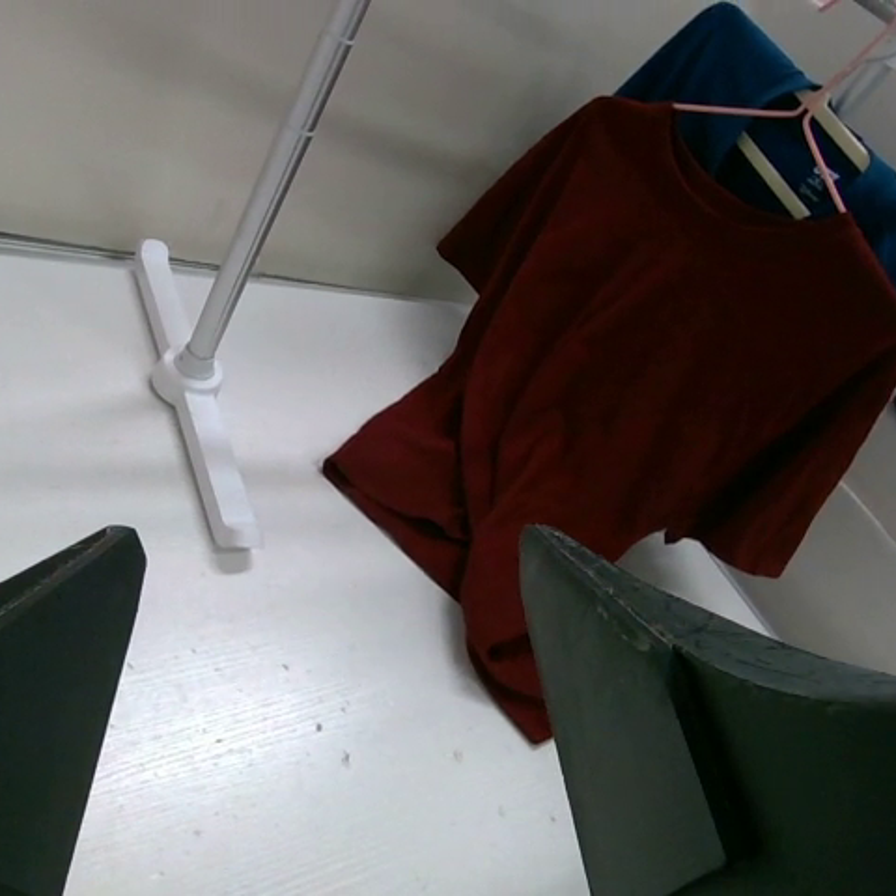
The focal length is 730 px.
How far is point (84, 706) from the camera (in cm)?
11.8
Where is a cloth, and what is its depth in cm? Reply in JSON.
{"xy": [678, 359], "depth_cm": 67.4}
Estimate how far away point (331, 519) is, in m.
0.625
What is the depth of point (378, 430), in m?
0.714
